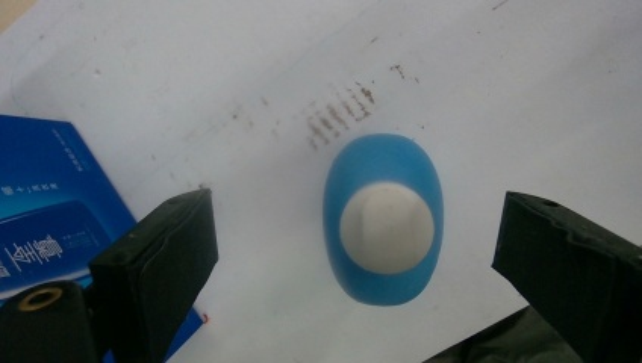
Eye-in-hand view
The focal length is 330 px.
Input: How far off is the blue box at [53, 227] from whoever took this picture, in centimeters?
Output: about 25.1 cm
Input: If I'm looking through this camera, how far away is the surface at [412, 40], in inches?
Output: about 11.2 in
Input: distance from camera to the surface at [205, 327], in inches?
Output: about 13.2 in
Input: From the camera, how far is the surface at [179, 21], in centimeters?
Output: about 30.9 cm
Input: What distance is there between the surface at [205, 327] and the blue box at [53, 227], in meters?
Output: about 0.166 m
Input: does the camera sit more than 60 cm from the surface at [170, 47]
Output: no
